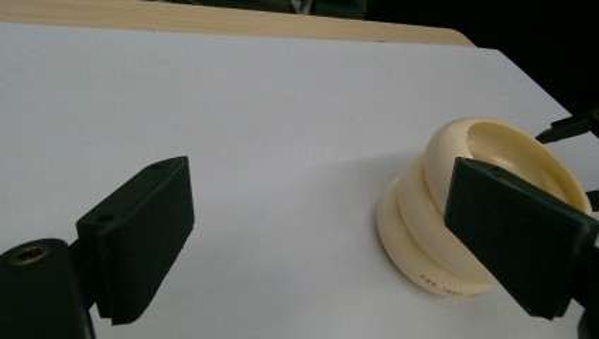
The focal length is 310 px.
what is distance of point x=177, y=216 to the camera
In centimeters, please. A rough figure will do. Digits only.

9

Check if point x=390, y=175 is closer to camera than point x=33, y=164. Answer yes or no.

no

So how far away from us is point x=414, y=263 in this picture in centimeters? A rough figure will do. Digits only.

21

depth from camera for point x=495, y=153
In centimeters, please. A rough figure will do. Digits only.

22

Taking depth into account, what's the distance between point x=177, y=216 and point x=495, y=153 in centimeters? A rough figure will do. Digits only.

22

